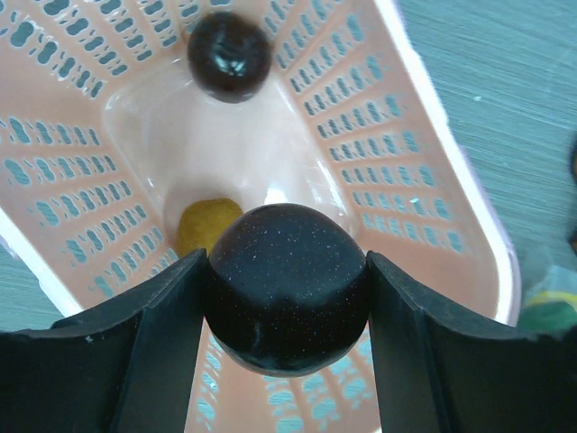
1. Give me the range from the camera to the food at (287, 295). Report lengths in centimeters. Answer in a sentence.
From the viewpoint of this photo, the food at (287, 295) is 11.0 cm away.
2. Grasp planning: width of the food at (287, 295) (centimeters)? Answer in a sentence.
The estimated width of the food at (287, 295) is 5.8 cm.
